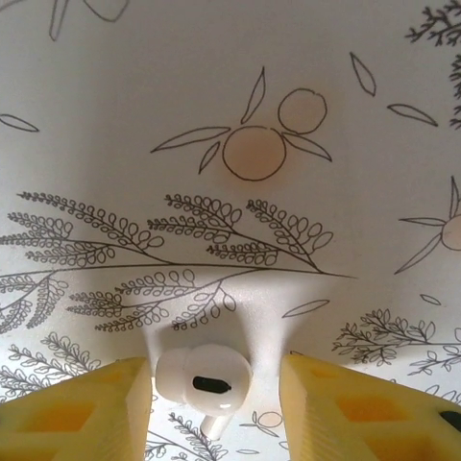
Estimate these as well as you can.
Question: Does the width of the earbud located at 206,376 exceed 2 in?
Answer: Nope

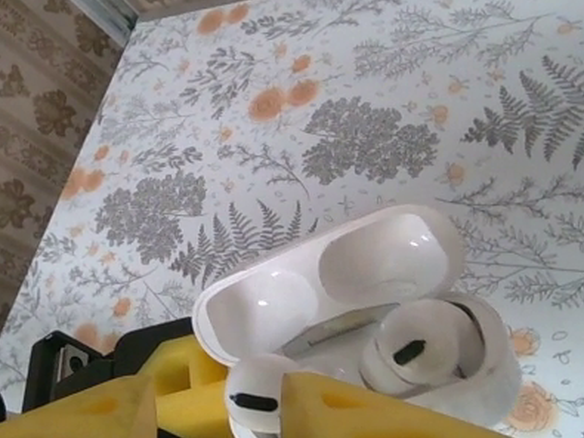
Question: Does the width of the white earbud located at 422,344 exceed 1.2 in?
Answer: Nope

